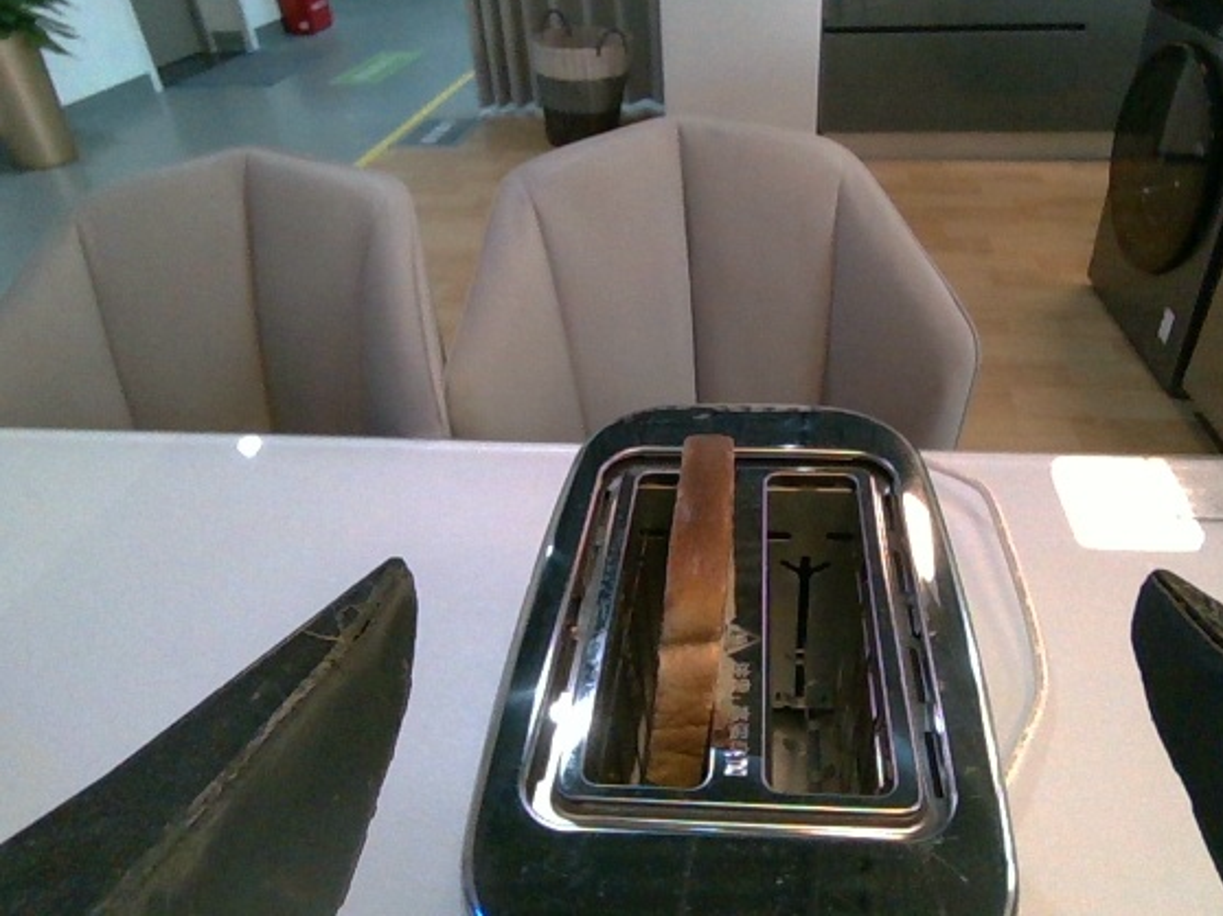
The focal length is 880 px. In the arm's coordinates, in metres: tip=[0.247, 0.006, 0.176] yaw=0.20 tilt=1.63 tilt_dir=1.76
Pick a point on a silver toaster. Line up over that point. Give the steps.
Silver toaster: at (724, 857)
Where the gripper would land: below the image
Offset right in the image ≈ -0.006 m
Offset up in the image ≈ 0.070 m
Image right, in the arm's axes = (cos(yaw), sin(yaw)) = (cos(0.20), sin(0.20)) = (0.980, 0.199)
Image up, in the arm's axes = (-sin(yaw), cos(yaw)) = (-0.199, 0.980)
Move = offset right · image right + offset up · image up = -0.006 · (0.980, 0.199) + 0.070 · (-0.199, 0.980) = (-0.020, 0.067) m
Goal = tip + move = (0.247, 0.006) + (-0.020, 0.067) = (0.227, 0.073) m
Length of the move = √((-0.020)² + 0.067²) = 0.070 m
Already lined up (within 0.02 m)? 0.070 ≥ 0.02, so no
